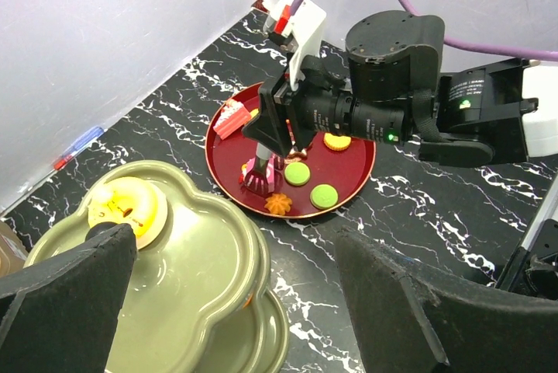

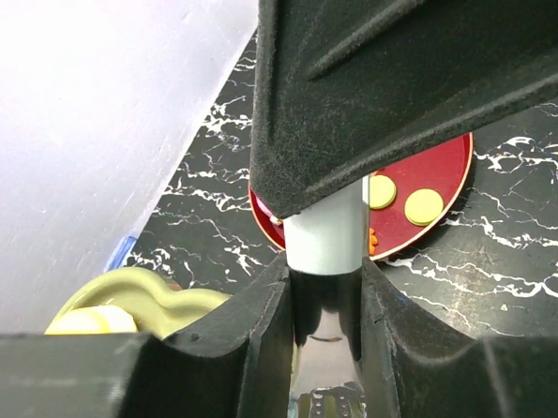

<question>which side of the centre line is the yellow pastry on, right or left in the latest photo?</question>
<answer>right</answer>
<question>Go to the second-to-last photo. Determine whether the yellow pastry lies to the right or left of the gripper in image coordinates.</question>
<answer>left</answer>
